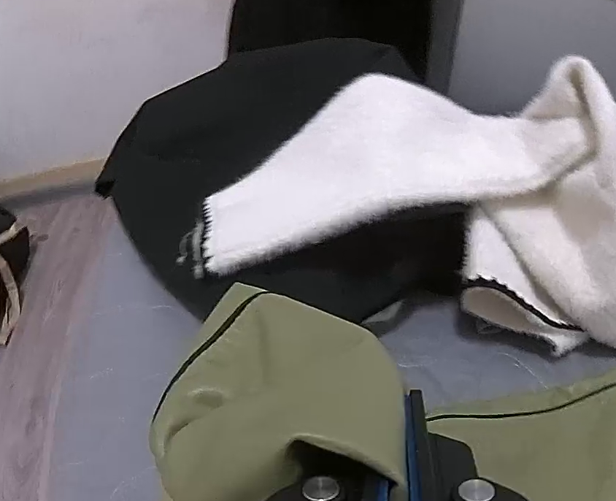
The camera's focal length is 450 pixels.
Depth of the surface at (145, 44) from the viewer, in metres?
1.172 metres
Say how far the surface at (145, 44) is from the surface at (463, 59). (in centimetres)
91.2 centimetres
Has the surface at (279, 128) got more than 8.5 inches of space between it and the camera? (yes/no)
Yes
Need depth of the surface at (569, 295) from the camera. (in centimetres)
31.7 centimetres
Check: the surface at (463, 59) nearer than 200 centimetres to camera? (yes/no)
Yes
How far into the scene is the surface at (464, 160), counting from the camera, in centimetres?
33.0 centimetres
